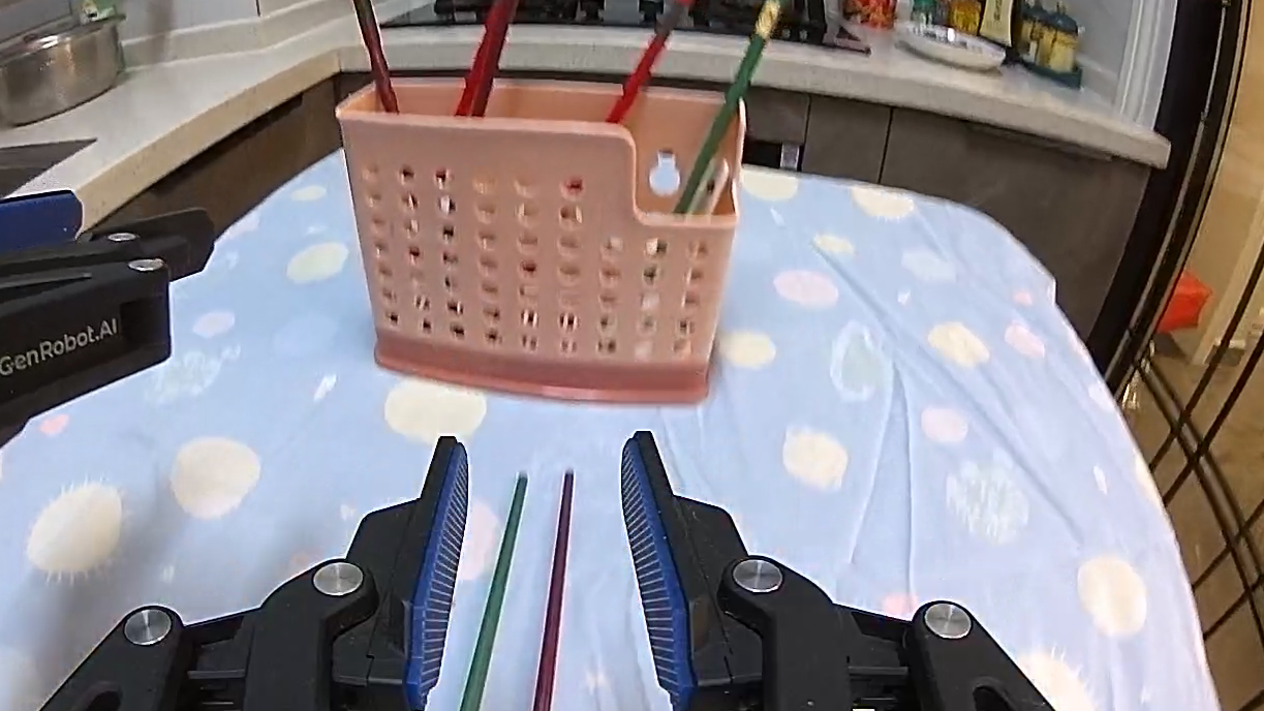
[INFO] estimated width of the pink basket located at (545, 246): 18 centimeters
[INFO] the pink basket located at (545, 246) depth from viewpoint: 29 centimeters
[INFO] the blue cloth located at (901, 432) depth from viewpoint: 30 centimeters
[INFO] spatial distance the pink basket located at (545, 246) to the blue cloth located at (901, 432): 21 centimeters
